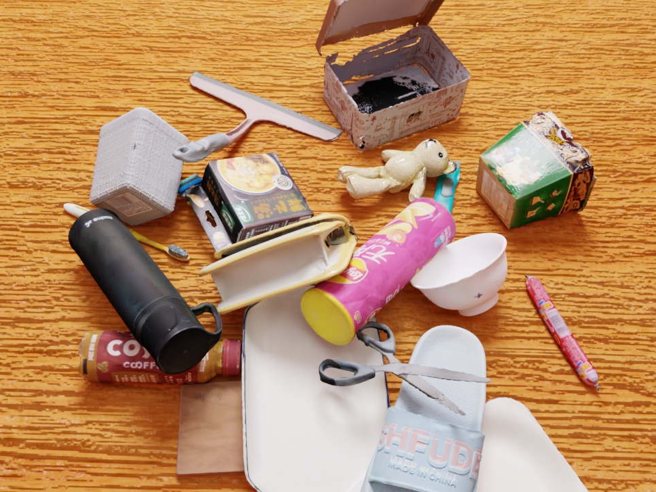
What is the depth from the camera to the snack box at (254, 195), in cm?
79.9
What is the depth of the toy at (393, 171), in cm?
82.8
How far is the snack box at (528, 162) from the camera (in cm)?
80.5
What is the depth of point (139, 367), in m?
0.670
